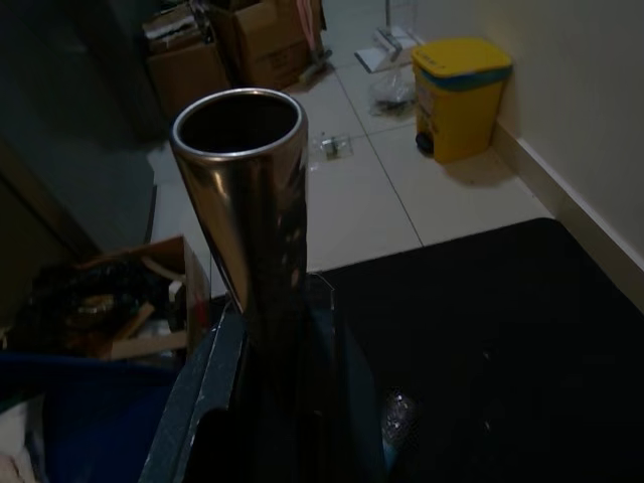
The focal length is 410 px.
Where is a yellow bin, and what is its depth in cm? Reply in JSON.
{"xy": [461, 72], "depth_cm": 99.6}
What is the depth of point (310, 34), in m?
1.556
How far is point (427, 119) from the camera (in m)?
1.177
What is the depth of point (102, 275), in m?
0.792
